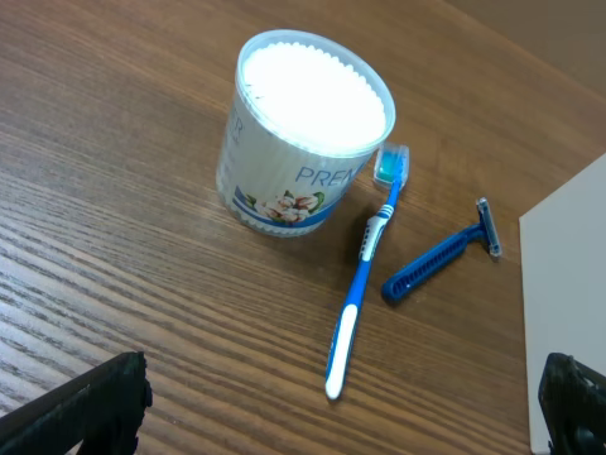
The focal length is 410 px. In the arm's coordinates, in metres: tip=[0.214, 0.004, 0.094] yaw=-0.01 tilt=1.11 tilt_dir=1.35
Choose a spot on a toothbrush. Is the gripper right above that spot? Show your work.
Toothbrush: at (392, 158)
Where the gripper would land: (245, 437)
Offset right in the picture ≈ 0.077 m
Offset up in the picture ≈ 0.187 m
Picture right, in the arm's axes = (cos(yaw), sin(yaw)) = (cos(-0.01), sin(-0.01)) = (1.000, -0.010)
Picture up, in the arm's axes = (-sin(yaw), cos(yaw)) = (0.010, 1.000)
Move = offset right × picture right + offset up × picture up = 0.077 × (1.000, -0.010) + 0.187 × (0.010, 1.000) = (0.079, 0.186) m
New position = tip + move = (0.214, 0.004) + (0.079, 0.186) = (0.293, 0.190) m
Length of the move = √(0.079² + 0.186²) = 0.202 m
Lined up (within 0.02 m)? 0.202 ≥ 0.02, so no
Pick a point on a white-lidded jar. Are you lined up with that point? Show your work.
White-lidded jar: at (291, 164)
Where the gripper would land: (245, 437)
Offset right in the picture ≈ -0.008 m (measured in the arm's xy plane; from this camera angle, the point appears right of the landing spot)
Offset up in the picture ≈ 0.105 m
Picture right, in the arm's axes = (cos(yaw), sin(yaw)) = (cos(-0.01), sin(-0.01)) = (1.000, -0.010)
Picture up, in the arm's axes = (-sin(yaw), cos(yaw)) = (0.010, 1.000)
Move = offset right × picture right + offset up × picture up = -0.008 × (1.000, -0.010) + 0.105 × (0.010, 1.000) = (-0.007, 0.105) m
New position = tip + move = (0.214, 0.004) + (-0.007, 0.105) = (0.207, 0.109) m
Length of the move = √((-0.007)² + 0.105²) = 0.105 m
Lined up (within 0.02 m)? 0.105 ≥ 0.02, so no
